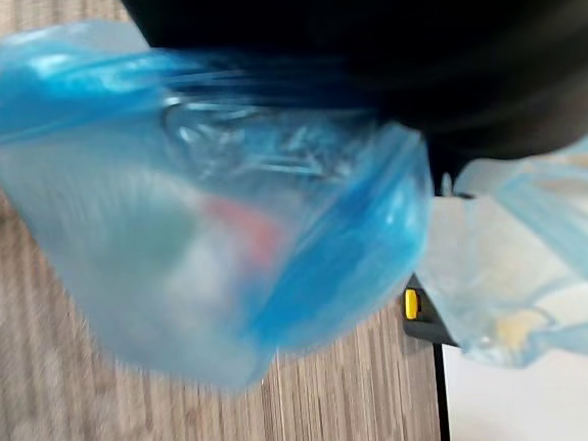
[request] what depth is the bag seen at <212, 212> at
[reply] I'd say 11.1 cm.
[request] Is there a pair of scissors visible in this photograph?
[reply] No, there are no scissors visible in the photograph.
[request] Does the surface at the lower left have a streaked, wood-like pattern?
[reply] Yes, the surface there has a streaked, wood-like pattern.
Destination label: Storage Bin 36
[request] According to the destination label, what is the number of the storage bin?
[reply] The destination label specifies storage bin 36.
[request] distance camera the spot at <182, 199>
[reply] I'd estimate 11.3 cm.
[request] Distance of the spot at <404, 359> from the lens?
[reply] Somewhere near 143.4 cm.
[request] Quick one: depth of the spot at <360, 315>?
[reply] 11.4 cm or so.
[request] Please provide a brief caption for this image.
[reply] Translucent bluish plastic beneath a dark gripper
